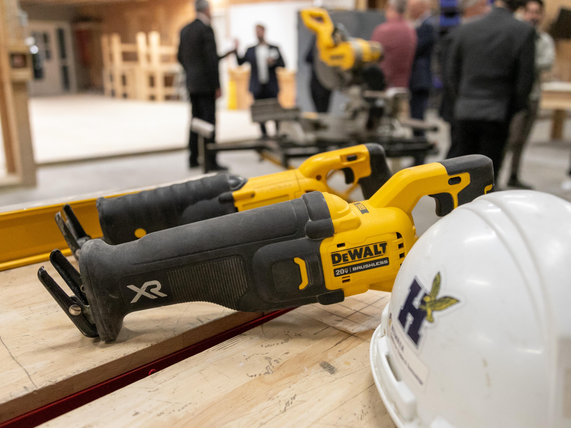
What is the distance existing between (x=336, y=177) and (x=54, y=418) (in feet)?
13.0

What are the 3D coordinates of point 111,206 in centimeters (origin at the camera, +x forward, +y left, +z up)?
(163, 62, 3)

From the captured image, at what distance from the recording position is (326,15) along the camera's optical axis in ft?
12.2

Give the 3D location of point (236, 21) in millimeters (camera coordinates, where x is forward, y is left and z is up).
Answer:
(11622, 1260, 4959)

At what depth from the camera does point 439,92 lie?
11213 mm

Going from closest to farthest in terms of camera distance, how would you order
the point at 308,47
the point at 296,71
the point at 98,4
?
the point at 308,47
the point at 296,71
the point at 98,4

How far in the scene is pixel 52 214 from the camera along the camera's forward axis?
181cm

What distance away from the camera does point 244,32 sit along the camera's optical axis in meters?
11.5

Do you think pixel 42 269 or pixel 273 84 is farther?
pixel 273 84

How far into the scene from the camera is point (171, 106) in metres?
11.4

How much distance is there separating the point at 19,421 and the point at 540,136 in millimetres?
8703

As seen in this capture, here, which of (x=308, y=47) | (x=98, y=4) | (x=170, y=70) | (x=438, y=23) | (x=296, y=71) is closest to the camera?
(x=308, y=47)

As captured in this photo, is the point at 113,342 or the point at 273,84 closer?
the point at 113,342

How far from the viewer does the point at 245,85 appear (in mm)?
10874

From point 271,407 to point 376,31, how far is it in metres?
4.73

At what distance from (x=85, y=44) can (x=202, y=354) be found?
1801 cm

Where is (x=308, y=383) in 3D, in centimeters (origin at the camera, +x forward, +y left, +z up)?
(107, -6, -40)

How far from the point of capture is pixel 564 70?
9721mm

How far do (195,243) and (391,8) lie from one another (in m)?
4.31

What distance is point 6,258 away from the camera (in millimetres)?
1742

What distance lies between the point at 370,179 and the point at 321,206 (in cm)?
65

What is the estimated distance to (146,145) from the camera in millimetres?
6322

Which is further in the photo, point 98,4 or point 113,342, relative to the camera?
point 98,4
